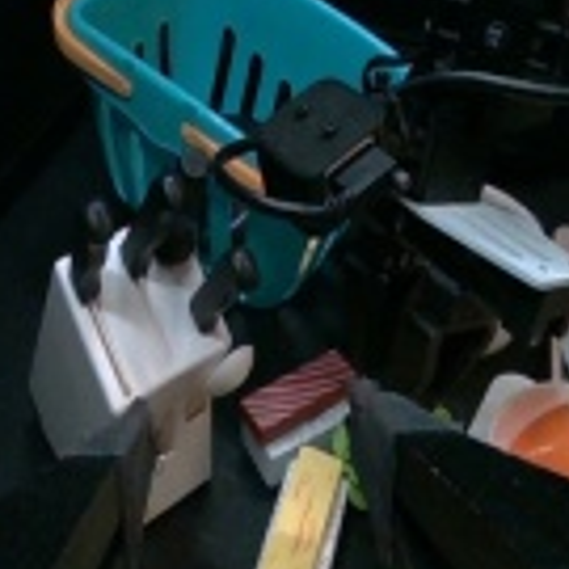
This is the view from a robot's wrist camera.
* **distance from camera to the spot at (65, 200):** 59 cm
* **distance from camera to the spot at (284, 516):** 37 cm
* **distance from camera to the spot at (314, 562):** 35 cm
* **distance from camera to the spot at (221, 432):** 44 cm
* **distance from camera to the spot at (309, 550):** 36 cm
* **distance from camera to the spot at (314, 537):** 36 cm
